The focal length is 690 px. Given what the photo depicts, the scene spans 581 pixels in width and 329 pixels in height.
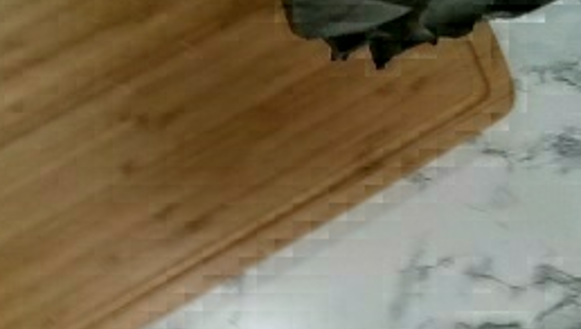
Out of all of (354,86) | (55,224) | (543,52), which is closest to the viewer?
(55,224)

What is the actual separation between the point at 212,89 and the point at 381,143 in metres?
0.107

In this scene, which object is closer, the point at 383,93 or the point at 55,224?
the point at 55,224

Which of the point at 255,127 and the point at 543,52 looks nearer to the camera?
the point at 255,127

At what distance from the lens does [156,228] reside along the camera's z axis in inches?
15.89

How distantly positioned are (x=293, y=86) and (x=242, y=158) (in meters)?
0.055

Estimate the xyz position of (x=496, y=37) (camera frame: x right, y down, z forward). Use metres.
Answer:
(0.132, -0.082, 0.461)

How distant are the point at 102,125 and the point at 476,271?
0.243m

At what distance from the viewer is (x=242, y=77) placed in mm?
423

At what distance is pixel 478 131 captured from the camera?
43.2 cm

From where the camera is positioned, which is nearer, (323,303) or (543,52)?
(323,303)

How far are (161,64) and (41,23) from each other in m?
0.078

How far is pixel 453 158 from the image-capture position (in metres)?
0.442

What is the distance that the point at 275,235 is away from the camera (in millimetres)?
410

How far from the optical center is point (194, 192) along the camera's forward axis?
409 mm

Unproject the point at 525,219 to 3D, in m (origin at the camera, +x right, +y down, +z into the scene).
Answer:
(0.144, 0.034, 0.440)

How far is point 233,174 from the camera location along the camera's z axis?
41.2cm

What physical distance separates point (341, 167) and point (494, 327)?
13.3 cm

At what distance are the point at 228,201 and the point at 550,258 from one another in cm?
20.0

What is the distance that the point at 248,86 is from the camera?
16.63 inches

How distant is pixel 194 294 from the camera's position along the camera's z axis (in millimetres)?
406

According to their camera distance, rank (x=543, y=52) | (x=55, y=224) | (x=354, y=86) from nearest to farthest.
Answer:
(x=55, y=224)
(x=354, y=86)
(x=543, y=52)

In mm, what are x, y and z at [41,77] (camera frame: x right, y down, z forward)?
(-151, -53, 414)
